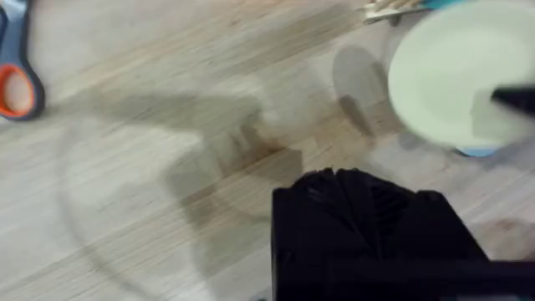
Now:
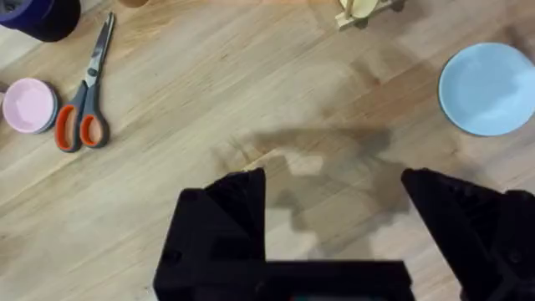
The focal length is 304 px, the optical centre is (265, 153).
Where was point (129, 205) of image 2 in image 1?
[75, 210]
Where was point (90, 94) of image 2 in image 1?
[13, 31]
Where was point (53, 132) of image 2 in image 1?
out of view
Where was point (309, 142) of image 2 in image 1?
[322, 145]
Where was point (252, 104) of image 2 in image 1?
[262, 92]
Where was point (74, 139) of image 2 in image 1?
out of view
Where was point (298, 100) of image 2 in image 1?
[315, 95]
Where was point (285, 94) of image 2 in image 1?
[302, 86]
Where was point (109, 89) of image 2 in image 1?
[48, 31]
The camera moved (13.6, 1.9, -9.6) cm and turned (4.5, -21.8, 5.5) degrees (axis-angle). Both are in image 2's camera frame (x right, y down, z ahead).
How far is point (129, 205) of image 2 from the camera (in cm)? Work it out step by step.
In image 1: (75, 210)
Lens distortion: small
Without the rotation = (75, 210) rotated by (-4.5, 21.8, -5.5) degrees = (215, 236)
Shift in x = 215 - 129 = 86 px
Pixels from centre = 215 - 265 = -50 px
Depth = (focal length * move right - pixels from centre * move ahead) / shift = (304 * 13.6 - (-50) * (-9.6)) / 86 = (4134.4 - 480) / 86 = 3654.4 / 86 = 42.5 cm
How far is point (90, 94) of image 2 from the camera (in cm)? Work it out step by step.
In image 1: (13, 31)
Lens distortion: small
Without the rotation = (13, 31) rotated by (-4.5, 21.8, -5.5) degrees = (163, 93)
Shift in x = 163 - 90 = 73 px
Pixels from centre = 163 - 265 = -102 px
Depth = (focal length * move right - pixels from centre * move ahead) / shift = (304 * 13.6 - (-102) * (-9.6)) / 73 = (4134.4 - 979.2) / 73 = 3155.2 / 73 = 43.2 cm
